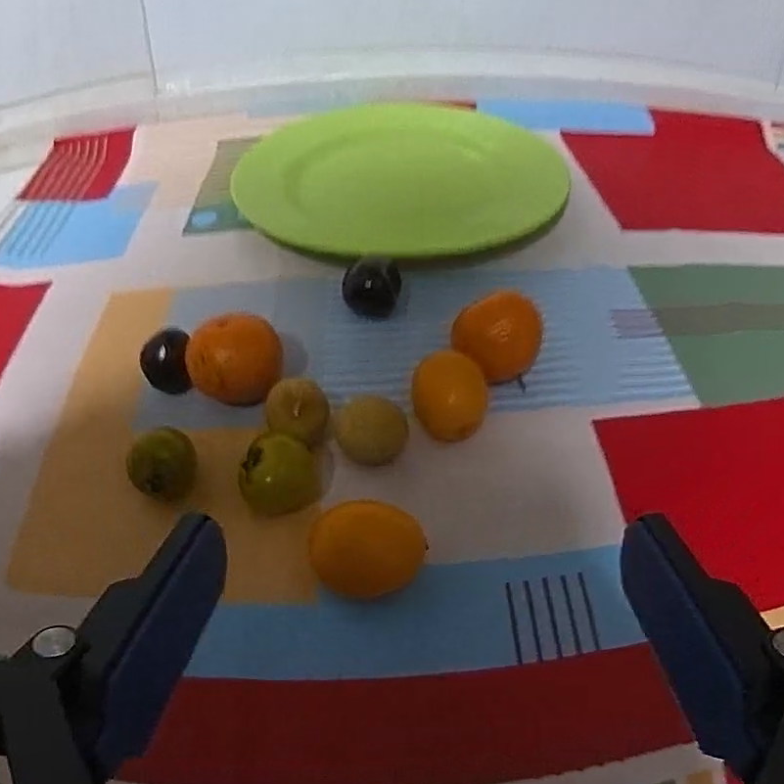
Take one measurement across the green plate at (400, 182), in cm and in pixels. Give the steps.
True size ≈ 22.2 cm
Edge pixels: (229, 181), (572, 181)
Apparent size = 572 - 229 = 343 px
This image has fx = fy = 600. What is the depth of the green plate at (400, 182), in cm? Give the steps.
Depth = focal length · true size / apparent size = 600 · 22.2 / 343 = 38.8 cm
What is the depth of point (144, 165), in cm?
43.3
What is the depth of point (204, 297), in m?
0.31
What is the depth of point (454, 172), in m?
0.40
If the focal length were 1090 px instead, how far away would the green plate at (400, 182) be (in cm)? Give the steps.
Depth = focal length · true size / apparent size = 1090 · 22.2 / 343 = 70.5 cm
